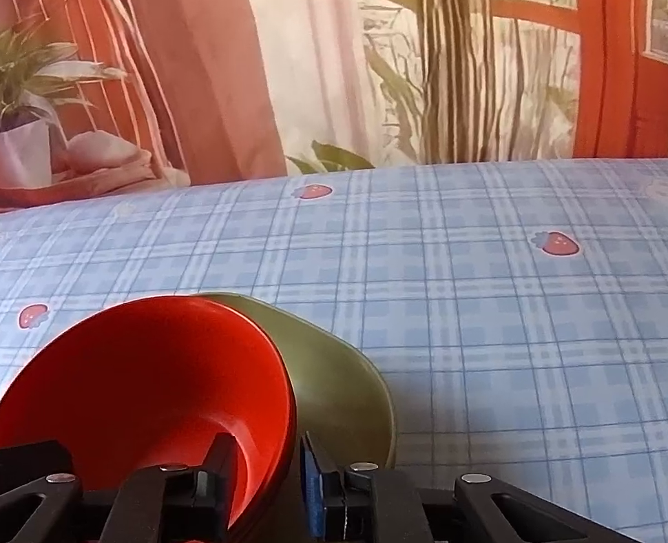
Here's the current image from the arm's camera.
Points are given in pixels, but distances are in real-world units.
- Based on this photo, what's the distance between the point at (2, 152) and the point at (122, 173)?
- Roughly 16.9 cm.
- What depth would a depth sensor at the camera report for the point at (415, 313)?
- Roughly 27.7 cm.
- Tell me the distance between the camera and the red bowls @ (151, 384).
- Roughly 19.8 cm.
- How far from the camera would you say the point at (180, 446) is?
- Roughly 19.4 cm.
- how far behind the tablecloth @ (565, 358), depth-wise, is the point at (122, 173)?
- Roughly 30.2 cm.
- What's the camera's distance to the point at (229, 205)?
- Roughly 38.7 cm.
